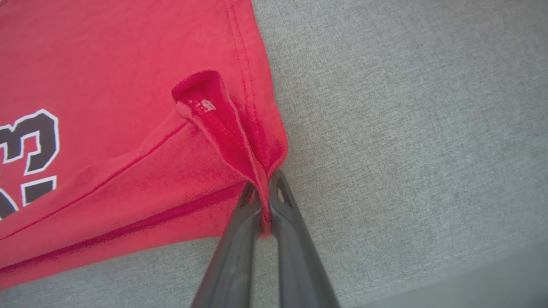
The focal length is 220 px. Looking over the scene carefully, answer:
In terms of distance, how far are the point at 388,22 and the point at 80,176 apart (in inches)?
8.70

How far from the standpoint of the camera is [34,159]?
5.68 inches

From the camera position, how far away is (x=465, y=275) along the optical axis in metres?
0.115

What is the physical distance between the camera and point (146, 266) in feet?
0.418

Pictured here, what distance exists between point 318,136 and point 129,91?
0.130m

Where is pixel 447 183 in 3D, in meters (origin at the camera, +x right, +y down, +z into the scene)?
(0.102, 0.017, 0.123)

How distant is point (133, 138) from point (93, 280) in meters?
0.096

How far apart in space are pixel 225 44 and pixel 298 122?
71mm

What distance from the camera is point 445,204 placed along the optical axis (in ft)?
0.399

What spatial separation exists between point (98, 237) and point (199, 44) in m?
0.142

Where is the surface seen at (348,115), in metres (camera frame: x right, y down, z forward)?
(0.045, -0.023, 0.131)

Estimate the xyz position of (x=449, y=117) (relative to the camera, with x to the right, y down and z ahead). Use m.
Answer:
(0.105, -0.022, 0.127)

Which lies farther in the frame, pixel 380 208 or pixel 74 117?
pixel 74 117

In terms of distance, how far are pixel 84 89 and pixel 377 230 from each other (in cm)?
21.5

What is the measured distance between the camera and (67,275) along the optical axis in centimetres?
13.1

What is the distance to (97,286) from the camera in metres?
0.128

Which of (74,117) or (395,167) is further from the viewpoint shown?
(74,117)

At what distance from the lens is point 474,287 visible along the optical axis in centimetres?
11.4

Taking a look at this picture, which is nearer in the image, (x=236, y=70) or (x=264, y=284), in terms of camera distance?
(x=264, y=284)

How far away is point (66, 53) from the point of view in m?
0.154

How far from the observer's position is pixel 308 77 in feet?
0.450
